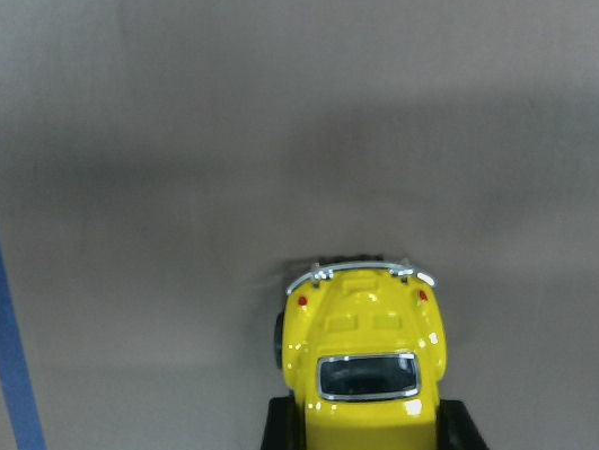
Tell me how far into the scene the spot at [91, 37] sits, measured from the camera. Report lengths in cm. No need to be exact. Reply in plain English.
Seen from the camera, the spot at [91, 37] lies at a depth of 14 cm.
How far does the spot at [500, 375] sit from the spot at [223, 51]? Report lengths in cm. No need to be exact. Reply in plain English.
Straight-line distance, the spot at [223, 51] to the spot at [500, 375]: 13 cm.
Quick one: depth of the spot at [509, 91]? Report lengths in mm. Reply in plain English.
Along the camera's viewing axis, the spot at [509, 91] is 136 mm out.
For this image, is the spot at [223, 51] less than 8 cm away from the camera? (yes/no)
No
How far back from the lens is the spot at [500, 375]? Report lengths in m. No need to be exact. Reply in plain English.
From the lens, the spot at [500, 375] is about 0.16 m away.
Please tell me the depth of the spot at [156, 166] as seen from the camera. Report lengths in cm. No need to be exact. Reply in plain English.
From the lens, the spot at [156, 166] is about 15 cm away.
